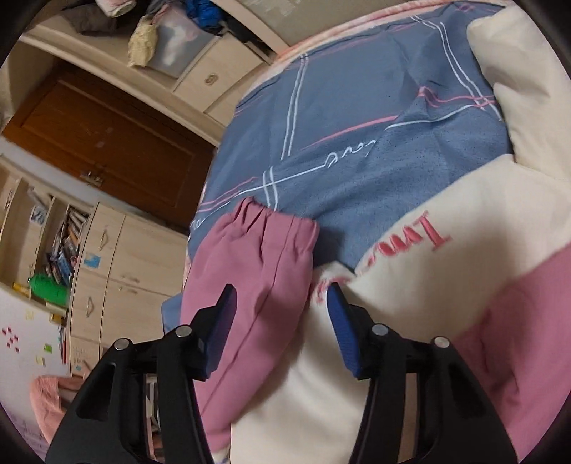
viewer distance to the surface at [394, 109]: 19.2 centimeters
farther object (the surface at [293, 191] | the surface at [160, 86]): The surface at [160, 86]
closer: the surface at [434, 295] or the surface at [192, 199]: The surface at [434, 295]
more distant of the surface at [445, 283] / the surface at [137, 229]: The surface at [137, 229]
